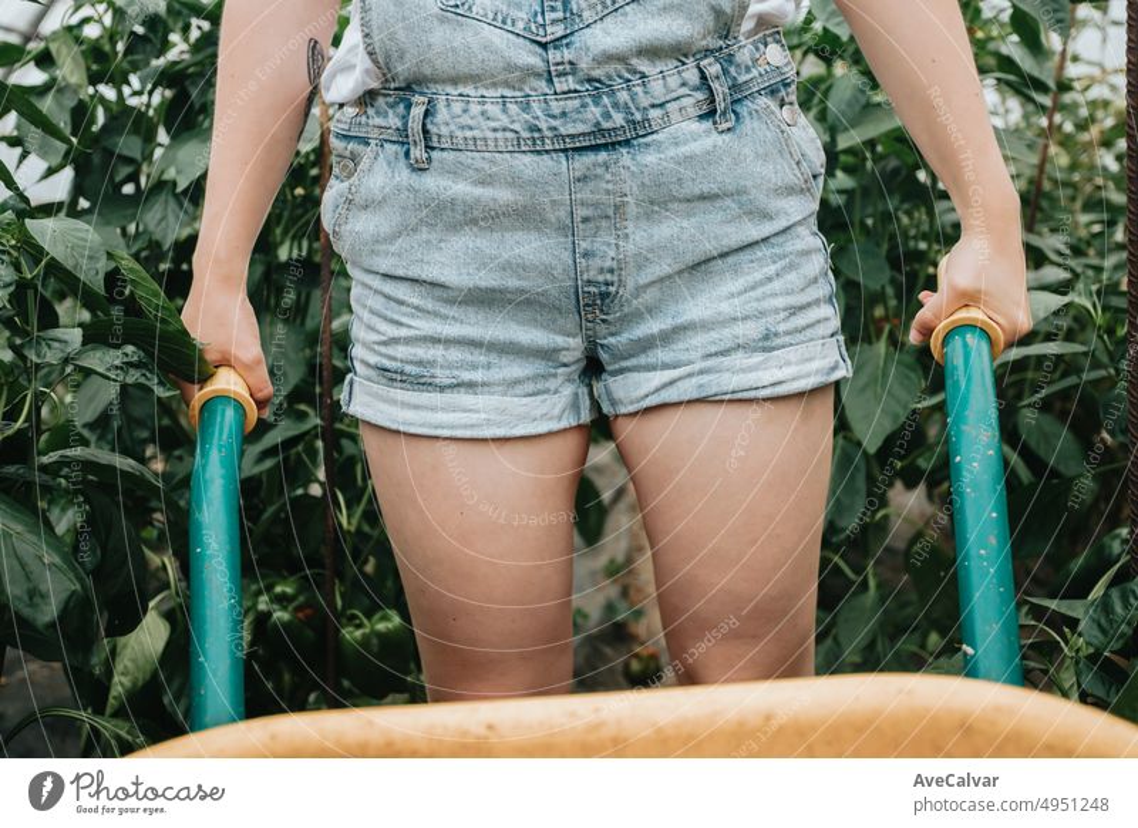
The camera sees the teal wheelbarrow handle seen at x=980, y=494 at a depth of 1.4 meters.
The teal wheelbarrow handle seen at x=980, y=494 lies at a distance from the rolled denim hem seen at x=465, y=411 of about 0.4 meters.
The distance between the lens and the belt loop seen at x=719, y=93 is 1.3 meters.
